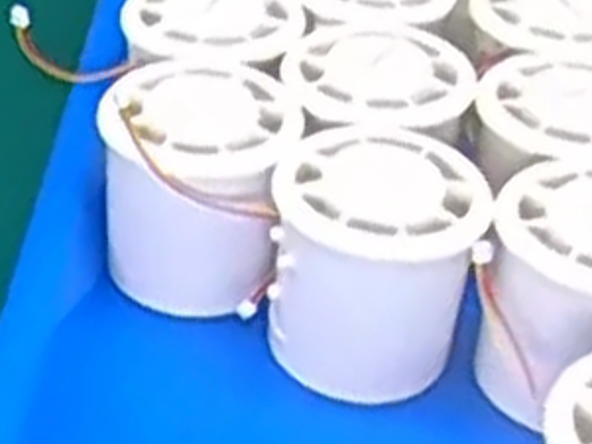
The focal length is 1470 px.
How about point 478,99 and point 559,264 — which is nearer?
point 559,264

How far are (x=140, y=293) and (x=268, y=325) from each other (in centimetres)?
4.2

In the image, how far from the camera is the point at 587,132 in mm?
417

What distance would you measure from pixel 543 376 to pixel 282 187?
0.083 meters

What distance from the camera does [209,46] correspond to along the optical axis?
1.445 feet

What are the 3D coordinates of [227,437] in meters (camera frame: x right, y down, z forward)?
(-0.018, 0.056, 0.387)

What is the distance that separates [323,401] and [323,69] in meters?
0.100

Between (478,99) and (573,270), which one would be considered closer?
(573,270)

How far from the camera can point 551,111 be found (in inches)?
16.71

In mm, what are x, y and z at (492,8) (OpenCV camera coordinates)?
(63, -68, 475)

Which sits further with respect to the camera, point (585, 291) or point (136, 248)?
point (136, 248)

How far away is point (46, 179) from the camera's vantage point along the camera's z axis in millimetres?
435

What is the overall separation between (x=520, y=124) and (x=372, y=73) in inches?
1.78

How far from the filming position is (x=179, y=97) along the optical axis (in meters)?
0.417

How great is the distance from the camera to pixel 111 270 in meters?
0.430

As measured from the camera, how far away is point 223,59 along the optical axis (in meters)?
0.435

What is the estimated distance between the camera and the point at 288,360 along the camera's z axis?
40.8 cm

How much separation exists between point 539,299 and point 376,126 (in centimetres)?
7.2

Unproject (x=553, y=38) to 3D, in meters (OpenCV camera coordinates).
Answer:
(0.080, -0.057, 0.462)

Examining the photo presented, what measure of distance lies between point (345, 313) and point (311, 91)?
0.222ft

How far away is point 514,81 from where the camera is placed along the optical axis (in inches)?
17.28
